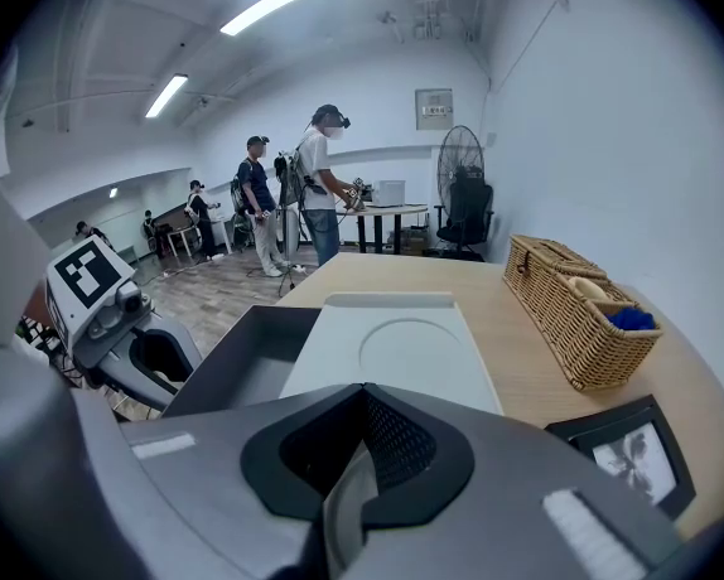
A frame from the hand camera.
Operator: what is distance of pixel (278, 390) to the camera
A) 7.4 in B) 3.5 in
Robot: A
Operator: Between pixel (274, 328) and pixel (226, 367), what's closest to the camera?
A) pixel (274, 328) B) pixel (226, 367)
Robot: B
Operator: How far away from the viewer does pixel (284, 271) sit?
A) 45.2 in B) 95.0 in C) 65.5 in D) 31.1 in
Robot: B
